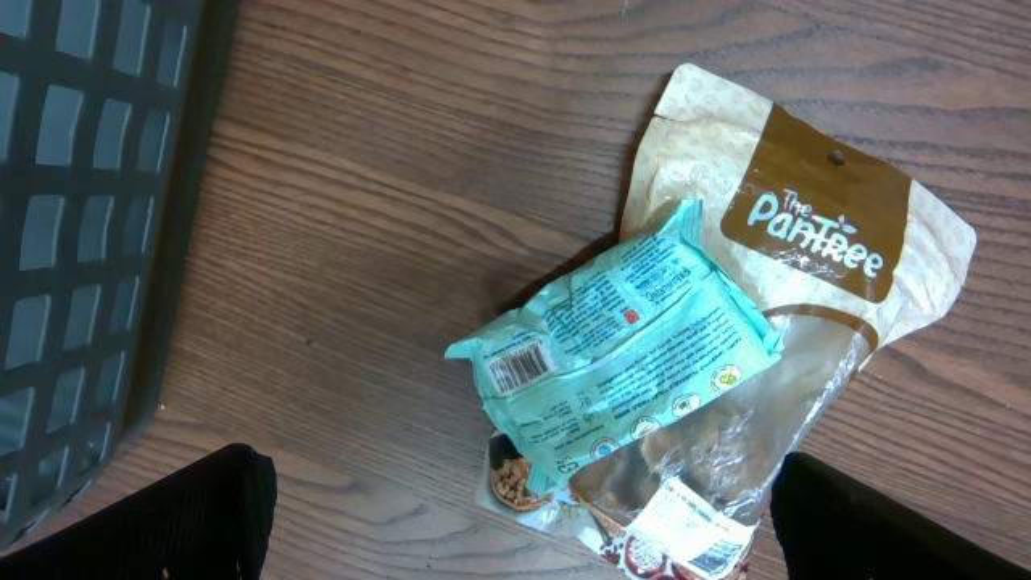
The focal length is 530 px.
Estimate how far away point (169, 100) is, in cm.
21.7
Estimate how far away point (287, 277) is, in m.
0.274
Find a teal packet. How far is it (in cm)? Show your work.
Location: (638, 335)
Endpoints: (498, 426), (730, 280)
Size in pixels = √((730 - 498)² + (426 - 280)²) = 274 px
Real size ≈ 11.3 cm
Depth = focal length · real size / size in pixels = 530 · 11.3 / 274 = 21.9 cm
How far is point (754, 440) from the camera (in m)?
0.214
